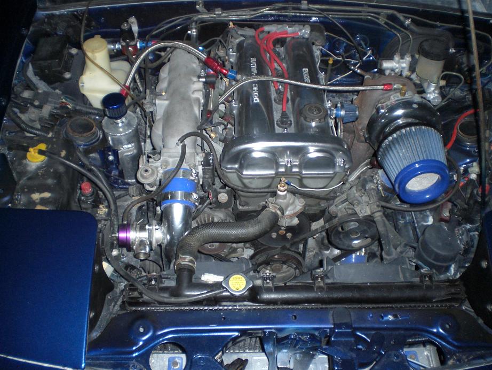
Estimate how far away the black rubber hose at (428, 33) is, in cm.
145.3
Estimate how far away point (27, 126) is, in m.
1.358
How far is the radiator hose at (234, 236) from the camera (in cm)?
117.2
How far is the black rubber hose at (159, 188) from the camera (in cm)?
124.8
